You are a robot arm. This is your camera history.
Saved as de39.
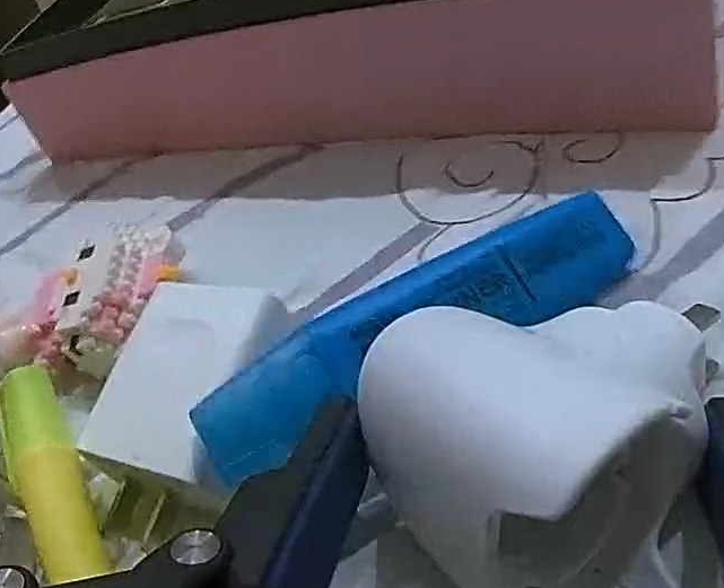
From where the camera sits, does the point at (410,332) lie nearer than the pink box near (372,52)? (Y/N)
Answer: Y
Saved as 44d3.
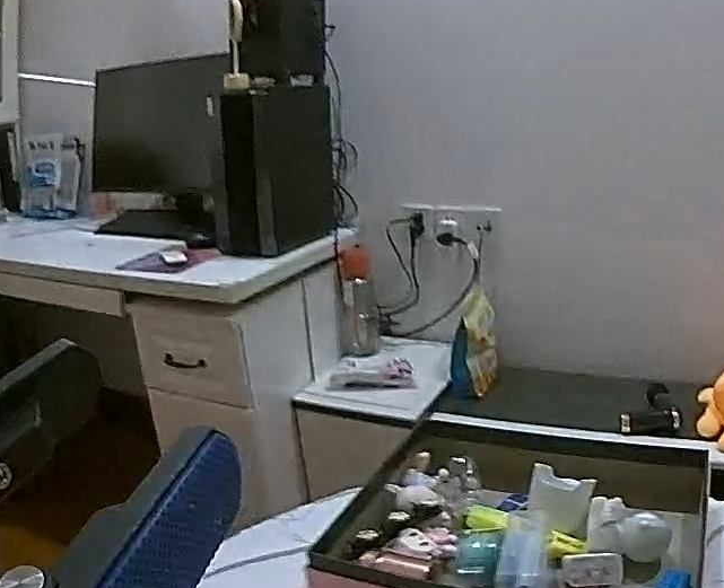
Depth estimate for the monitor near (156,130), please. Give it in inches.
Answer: 70.5
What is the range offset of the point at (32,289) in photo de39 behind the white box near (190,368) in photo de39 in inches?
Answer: 3.1
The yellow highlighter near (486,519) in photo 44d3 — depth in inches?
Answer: 21.1
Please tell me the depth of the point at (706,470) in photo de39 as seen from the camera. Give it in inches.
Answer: 3.8
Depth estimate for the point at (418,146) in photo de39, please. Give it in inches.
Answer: 8.1
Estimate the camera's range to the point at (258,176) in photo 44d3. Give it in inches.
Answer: 57.5
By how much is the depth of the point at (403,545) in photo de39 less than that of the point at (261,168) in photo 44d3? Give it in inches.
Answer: 52.3
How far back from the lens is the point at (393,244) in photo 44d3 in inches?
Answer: 67.5
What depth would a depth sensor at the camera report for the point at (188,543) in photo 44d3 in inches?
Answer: 4.1
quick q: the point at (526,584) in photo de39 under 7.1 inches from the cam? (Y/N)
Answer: Y
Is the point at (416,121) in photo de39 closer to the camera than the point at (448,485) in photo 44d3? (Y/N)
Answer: Y
